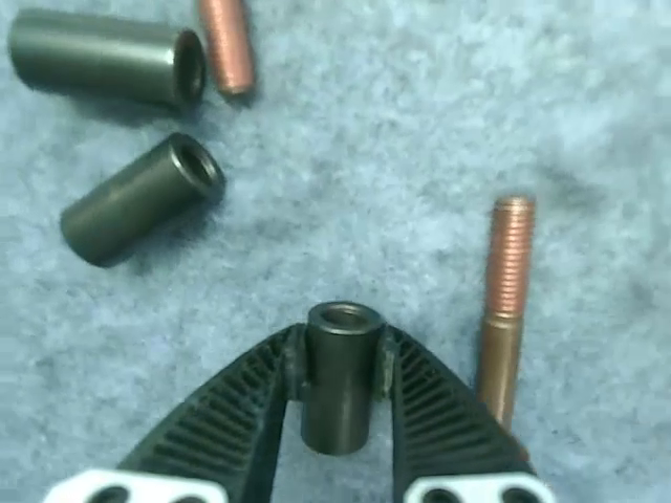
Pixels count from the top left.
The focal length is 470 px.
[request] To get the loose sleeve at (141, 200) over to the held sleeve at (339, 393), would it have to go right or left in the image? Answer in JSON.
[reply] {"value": "right"}
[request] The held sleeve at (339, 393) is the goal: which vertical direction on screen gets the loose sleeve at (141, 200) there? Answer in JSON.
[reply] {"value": "down"}
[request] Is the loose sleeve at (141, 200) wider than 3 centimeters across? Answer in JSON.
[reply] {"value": false}
